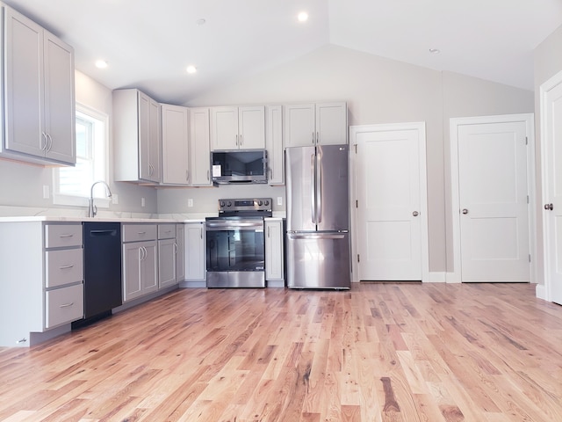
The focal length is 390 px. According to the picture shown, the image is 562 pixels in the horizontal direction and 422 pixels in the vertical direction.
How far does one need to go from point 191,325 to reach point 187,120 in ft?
9.75

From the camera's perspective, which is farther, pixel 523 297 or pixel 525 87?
pixel 525 87

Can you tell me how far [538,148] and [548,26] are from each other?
1.10 metres

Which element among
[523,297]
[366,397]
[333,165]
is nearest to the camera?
[366,397]

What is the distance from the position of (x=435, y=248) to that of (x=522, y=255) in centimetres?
101

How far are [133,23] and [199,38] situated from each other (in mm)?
771

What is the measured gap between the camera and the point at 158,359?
7.53 feet

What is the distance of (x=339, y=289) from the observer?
181 inches

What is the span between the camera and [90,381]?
78.3 inches

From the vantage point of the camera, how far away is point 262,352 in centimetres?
239

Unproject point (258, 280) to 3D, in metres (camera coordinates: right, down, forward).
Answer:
(-0.27, 0.84, 4.80)

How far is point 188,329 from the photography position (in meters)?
2.96

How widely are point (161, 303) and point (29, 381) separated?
2.00m

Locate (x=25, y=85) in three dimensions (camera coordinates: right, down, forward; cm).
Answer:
(-179, -87, 276)

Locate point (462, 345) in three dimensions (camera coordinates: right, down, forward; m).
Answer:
(1.12, 0.83, 2.44)

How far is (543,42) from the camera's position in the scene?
3729 mm

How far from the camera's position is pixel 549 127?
12.2 feet

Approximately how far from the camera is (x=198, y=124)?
5137mm

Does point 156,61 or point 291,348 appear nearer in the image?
point 291,348

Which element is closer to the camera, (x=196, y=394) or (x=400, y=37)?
(x=196, y=394)

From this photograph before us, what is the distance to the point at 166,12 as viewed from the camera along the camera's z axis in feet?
11.5

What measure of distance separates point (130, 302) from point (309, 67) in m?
3.65

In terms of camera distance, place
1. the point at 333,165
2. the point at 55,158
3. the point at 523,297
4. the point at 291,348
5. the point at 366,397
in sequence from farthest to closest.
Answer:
the point at 333,165 → the point at 523,297 → the point at 55,158 → the point at 291,348 → the point at 366,397
